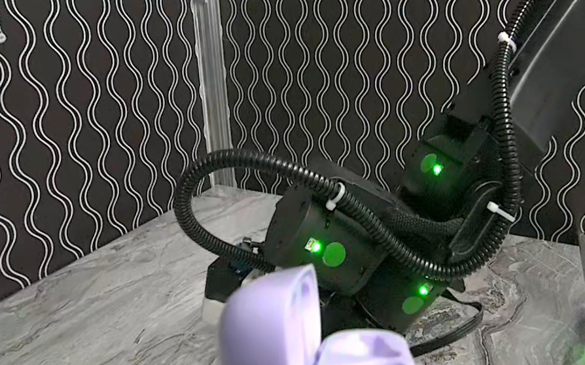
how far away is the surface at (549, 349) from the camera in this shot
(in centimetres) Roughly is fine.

45 centimetres

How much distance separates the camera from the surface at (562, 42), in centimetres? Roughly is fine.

26 centimetres

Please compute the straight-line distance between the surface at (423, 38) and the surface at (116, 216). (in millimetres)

599 millimetres

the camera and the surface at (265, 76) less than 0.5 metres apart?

no

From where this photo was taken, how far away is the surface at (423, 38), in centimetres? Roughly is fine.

71 centimetres

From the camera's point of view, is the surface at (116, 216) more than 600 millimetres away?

yes

